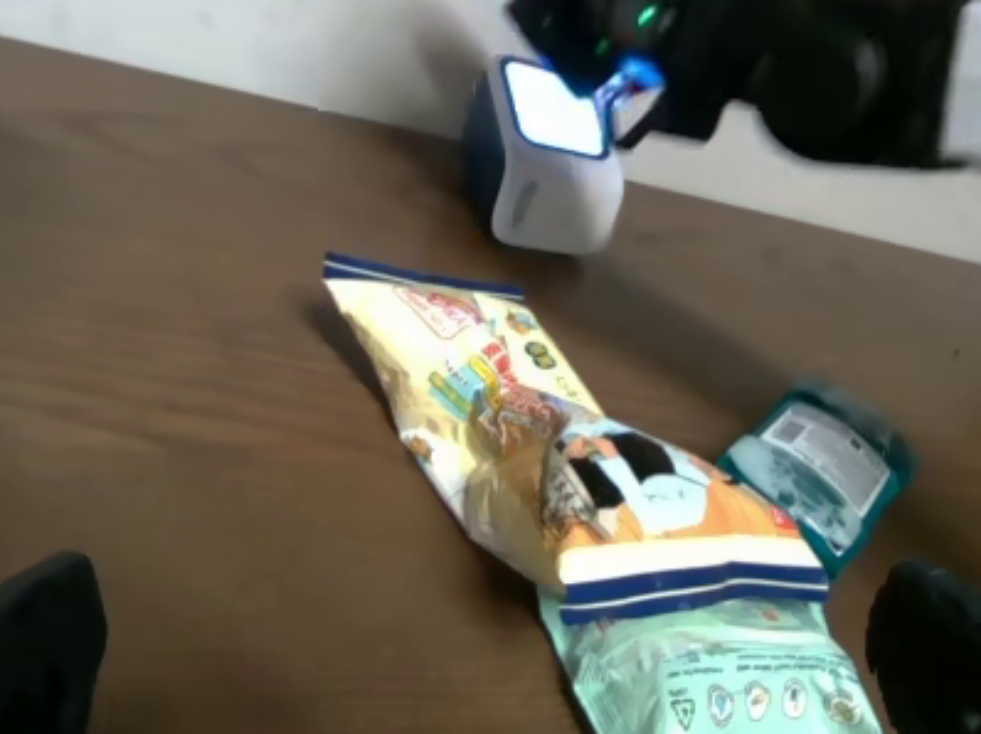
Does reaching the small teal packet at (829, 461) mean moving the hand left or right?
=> right
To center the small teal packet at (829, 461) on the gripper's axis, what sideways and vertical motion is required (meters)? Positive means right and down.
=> [0.165, 0.155]
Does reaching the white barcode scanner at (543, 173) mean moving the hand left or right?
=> right
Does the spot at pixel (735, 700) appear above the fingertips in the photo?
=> no
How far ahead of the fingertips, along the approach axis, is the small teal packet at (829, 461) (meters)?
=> 0.240
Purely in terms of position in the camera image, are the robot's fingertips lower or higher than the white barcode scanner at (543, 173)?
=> lower
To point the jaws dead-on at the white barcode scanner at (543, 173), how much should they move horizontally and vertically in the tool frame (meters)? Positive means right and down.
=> [0.037, 0.063]
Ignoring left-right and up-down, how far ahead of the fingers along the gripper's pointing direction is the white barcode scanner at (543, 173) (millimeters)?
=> 408
